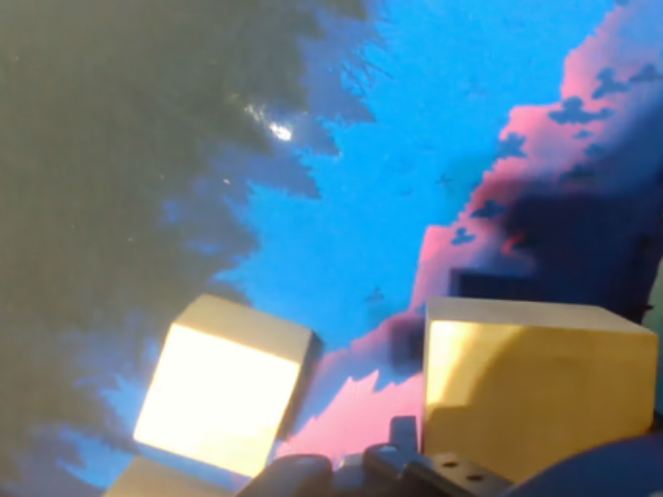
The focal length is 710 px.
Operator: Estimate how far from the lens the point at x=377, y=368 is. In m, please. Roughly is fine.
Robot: 0.38 m
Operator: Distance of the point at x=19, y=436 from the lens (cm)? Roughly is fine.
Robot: 40 cm
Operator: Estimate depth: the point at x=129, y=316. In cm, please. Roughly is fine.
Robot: 38 cm
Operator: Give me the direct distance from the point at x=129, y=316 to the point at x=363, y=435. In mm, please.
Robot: 140 mm
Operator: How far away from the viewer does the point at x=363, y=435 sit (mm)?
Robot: 386 mm
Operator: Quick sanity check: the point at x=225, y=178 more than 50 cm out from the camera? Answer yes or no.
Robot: No
